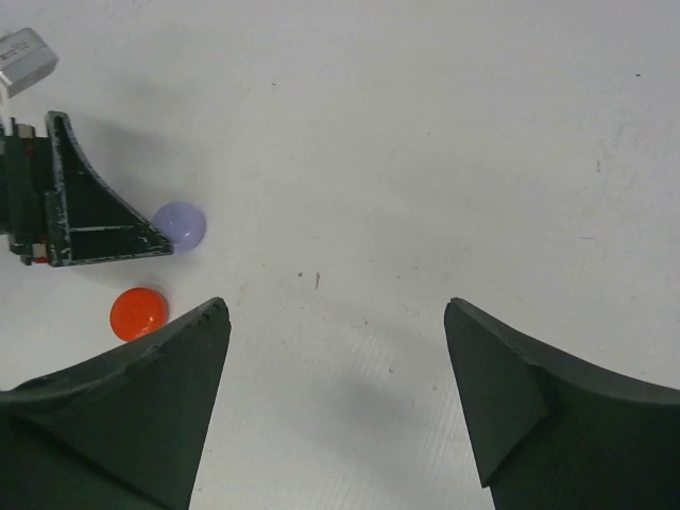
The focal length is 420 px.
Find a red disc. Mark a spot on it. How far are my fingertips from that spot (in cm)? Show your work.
Where the fingertips would meet: pixel (337, 307), depth ~ 14.9 cm
Red disc: pixel (140, 308), depth ~ 36.0 cm
Forward = object depth - fingertip depth = 36.0 - 14.9 = 21.1 cm
Right of the fingertips ~ -17.4 cm
Down from the fingertips ~ 2.7 cm
Straight-line distance = sqrt(forward**2 + right**2 + down**2) = sqrt(21.1**2 + (-17.4)**2 + 2.7**2) = 27.5 cm
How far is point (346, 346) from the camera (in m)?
0.344
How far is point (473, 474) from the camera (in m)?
0.305
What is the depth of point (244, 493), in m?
0.323
